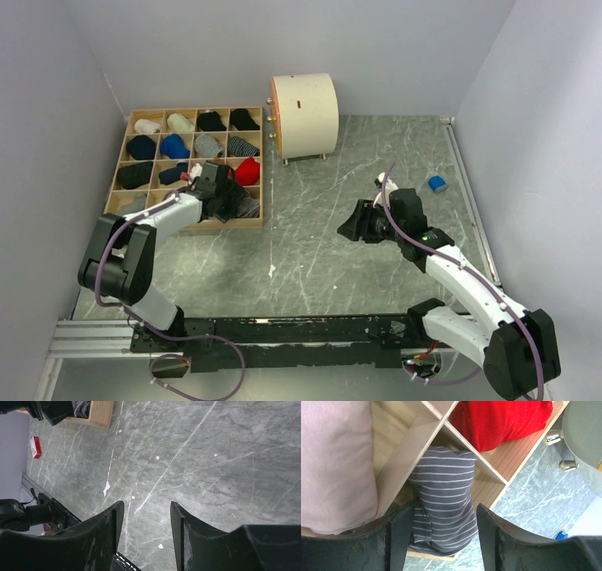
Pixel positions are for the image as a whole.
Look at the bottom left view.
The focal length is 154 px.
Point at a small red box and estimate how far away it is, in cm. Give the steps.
Pixel: (35, 447)
Opposite edges: (33, 436), (37, 458)
Size in pixels = sqrt((37 - 33)**2 + (458 - 436)**2) = 22 px
Real size ~ 7.8 cm
Distance from the camera = focal length * real size / size in pixels = 154 * 7.8 / 22 = 54.6 cm
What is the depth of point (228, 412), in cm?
20.8
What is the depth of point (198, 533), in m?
0.07
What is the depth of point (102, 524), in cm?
8.9
